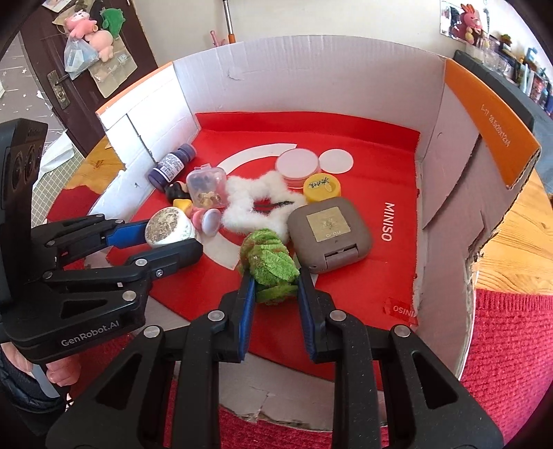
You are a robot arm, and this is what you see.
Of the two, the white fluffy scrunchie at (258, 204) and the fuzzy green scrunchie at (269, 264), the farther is the white fluffy scrunchie.
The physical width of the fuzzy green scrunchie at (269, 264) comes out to 2.3 centimeters.
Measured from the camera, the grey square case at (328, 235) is 12.5 centimeters away.
